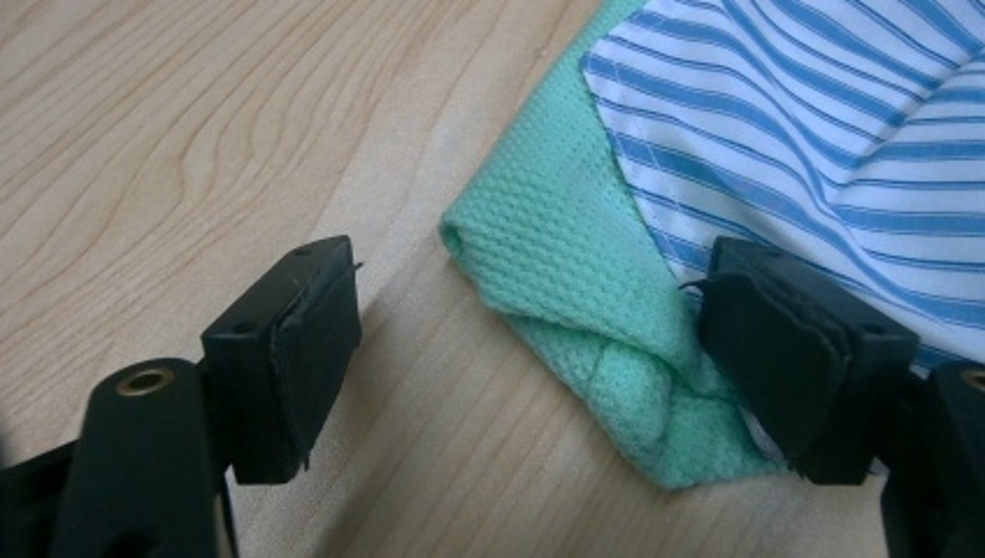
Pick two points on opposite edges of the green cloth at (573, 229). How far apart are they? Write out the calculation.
Actual size ≈ 7.7 cm
Edges: (534, 93), (644, 472)
Size in pixels = √((644 - 534)² + (472 - 93)²) = 395 px
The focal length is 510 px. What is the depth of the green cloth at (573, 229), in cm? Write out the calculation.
Depth = focal length × actual size / size in pixels = 510 × 7.7 / 395 = 9.9 cm
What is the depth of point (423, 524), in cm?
9.0
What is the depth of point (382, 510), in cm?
9.1
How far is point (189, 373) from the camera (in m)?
0.06
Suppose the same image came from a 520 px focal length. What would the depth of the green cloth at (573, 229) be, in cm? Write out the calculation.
Depth = focal length × actual size / size in pixels = 520 × 7.7 / 395 = 10.1 cm
